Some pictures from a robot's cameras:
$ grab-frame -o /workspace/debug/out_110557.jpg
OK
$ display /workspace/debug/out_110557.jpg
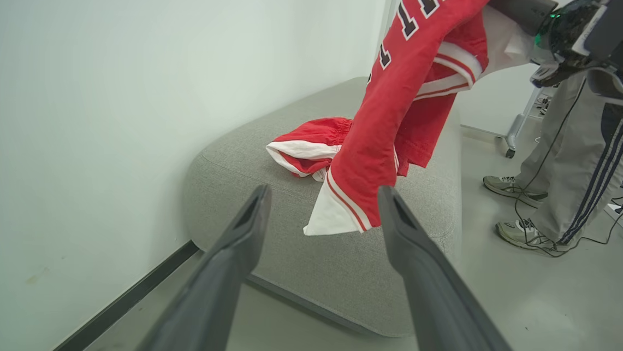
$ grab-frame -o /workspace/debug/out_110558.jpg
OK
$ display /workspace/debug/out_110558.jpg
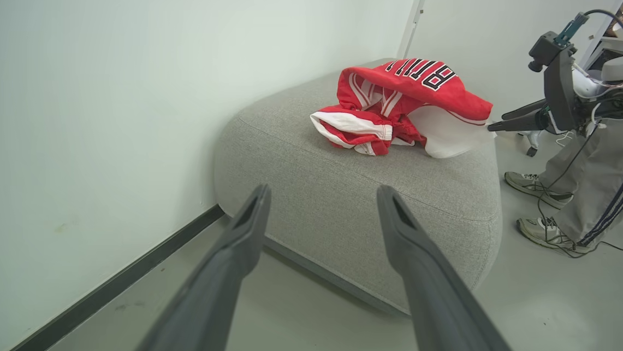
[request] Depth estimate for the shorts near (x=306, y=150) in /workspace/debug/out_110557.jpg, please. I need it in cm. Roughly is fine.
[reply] 45 cm
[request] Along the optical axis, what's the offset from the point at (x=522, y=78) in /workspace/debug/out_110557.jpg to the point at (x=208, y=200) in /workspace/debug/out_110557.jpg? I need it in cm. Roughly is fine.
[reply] -106 cm
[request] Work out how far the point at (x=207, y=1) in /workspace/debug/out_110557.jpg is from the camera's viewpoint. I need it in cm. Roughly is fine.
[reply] 53 cm
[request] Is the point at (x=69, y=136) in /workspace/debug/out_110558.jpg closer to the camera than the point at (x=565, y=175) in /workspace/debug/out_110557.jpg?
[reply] yes
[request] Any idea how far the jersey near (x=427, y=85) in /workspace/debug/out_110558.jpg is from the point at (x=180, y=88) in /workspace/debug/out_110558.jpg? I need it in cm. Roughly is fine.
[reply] 42 cm
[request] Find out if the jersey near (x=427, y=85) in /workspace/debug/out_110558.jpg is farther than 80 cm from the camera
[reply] no
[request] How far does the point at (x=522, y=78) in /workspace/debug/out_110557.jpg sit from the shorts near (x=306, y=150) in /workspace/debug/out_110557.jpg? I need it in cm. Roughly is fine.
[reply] 188 cm
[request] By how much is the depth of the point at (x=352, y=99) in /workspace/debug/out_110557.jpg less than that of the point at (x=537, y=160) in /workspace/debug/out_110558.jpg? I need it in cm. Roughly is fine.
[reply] 49 cm
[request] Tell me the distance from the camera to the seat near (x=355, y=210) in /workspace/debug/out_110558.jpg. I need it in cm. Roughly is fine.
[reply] 45 cm
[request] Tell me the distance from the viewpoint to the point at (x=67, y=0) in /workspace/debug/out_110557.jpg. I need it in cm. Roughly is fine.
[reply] 34 cm
